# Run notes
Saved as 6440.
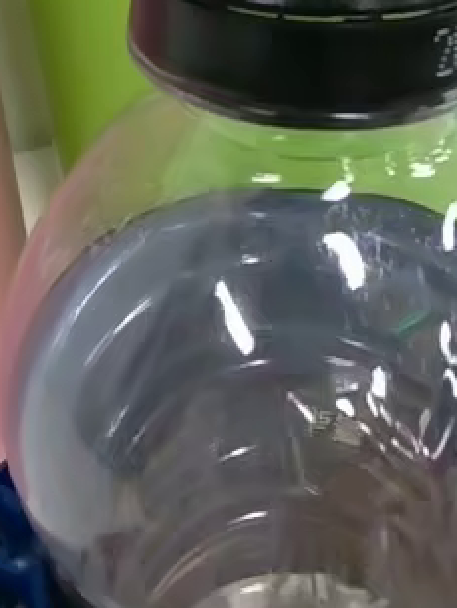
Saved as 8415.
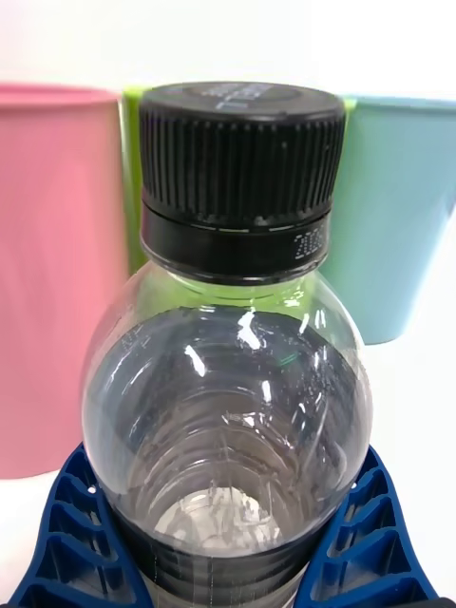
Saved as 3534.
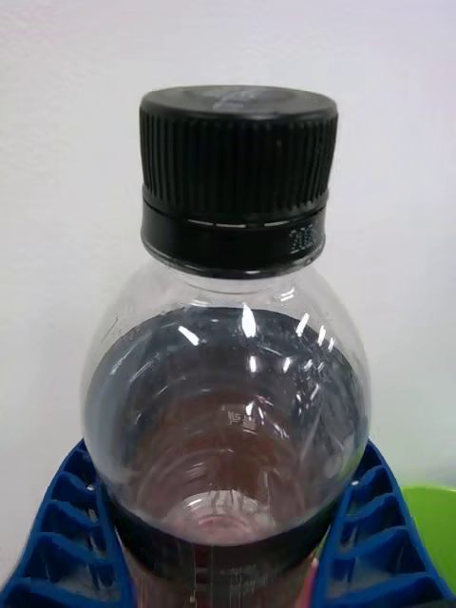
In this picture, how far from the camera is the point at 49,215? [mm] 216 mm
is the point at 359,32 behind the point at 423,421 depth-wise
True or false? False
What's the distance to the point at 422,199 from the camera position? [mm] 257 mm
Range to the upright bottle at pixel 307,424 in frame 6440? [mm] 77 mm
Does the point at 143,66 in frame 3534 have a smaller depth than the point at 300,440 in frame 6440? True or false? False
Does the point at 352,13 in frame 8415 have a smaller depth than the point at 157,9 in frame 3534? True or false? False
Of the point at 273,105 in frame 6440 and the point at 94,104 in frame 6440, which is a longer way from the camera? The point at 94,104 in frame 6440
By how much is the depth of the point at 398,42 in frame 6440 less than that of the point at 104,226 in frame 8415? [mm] 143 mm
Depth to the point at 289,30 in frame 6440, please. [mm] 64 mm
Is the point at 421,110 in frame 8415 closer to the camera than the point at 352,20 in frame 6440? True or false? False
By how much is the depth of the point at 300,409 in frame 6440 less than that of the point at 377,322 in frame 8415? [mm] 299 mm
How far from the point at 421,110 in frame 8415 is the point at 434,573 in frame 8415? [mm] 297 mm
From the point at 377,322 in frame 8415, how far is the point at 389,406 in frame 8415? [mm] 90 mm
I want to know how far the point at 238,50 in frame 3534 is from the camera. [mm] 222 mm
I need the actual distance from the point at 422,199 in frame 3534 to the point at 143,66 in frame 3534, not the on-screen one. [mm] 199 mm
